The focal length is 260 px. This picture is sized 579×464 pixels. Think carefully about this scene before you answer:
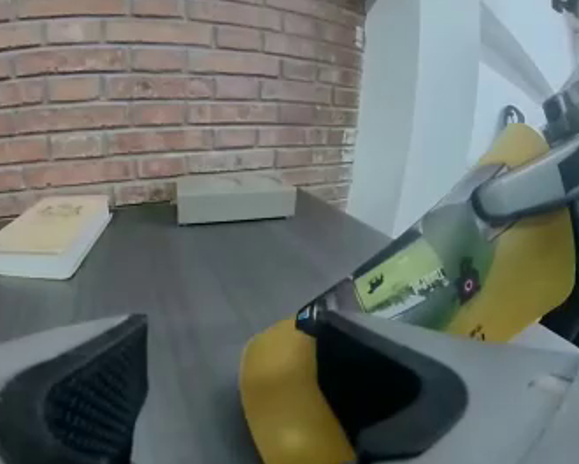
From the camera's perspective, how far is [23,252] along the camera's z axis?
25.4cm

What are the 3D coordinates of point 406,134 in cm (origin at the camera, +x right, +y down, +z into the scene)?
(32.9, -25.6, 69.3)

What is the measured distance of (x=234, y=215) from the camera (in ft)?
1.680

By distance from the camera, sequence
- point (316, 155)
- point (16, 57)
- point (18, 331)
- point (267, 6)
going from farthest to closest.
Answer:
point (316, 155) > point (267, 6) > point (16, 57) > point (18, 331)

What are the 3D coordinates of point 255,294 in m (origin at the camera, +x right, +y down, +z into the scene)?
(-0.043, 0.082, 0.347)

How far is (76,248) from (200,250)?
0.196m

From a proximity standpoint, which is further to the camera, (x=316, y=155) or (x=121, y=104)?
(x=316, y=155)

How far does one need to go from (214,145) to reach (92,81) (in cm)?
30.7

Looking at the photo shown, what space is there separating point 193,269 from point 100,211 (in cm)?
23.2

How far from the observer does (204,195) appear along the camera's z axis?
46.8 centimetres

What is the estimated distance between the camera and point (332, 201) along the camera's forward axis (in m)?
0.881

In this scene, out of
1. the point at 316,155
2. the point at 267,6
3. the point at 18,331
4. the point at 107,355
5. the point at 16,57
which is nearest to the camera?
the point at 107,355

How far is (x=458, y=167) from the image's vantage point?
902 millimetres

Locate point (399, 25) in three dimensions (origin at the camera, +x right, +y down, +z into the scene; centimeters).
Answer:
(33.1, -54.3, 59.2)

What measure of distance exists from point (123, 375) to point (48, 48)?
598 mm

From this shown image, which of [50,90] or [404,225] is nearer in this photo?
[50,90]

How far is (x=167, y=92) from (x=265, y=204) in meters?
0.322

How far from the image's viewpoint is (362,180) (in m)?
0.854

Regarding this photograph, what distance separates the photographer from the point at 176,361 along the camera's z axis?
0.238 metres

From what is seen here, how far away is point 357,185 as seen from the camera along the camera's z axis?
0.878m

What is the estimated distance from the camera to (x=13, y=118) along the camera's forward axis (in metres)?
0.308

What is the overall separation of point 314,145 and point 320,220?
27.9 centimetres

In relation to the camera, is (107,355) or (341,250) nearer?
(107,355)
